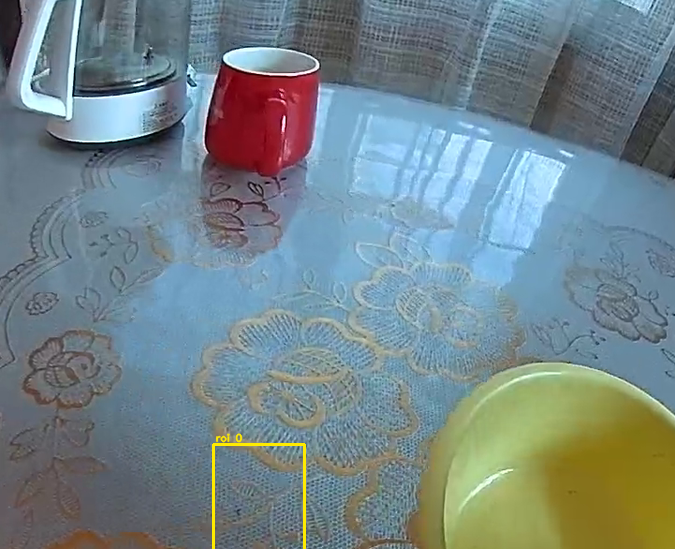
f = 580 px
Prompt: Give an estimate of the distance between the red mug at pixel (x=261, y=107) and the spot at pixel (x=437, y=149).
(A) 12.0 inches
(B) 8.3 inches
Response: (B) 8.3 inches

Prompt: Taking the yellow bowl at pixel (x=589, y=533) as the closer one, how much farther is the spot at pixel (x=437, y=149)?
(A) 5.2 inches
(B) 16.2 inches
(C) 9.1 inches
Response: (B) 16.2 inches

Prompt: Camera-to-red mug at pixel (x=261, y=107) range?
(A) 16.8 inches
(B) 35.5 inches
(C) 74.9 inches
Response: (A) 16.8 inches

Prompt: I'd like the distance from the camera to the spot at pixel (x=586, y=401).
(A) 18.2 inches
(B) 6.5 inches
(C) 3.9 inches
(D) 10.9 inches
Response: (B) 6.5 inches

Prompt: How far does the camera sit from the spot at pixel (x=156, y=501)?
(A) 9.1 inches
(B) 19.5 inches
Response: (A) 9.1 inches

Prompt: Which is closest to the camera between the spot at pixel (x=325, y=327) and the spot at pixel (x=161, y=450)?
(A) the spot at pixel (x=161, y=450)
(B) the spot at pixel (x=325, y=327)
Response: (A) the spot at pixel (x=161, y=450)

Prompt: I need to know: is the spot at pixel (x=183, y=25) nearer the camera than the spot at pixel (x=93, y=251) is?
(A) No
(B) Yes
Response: (A) No

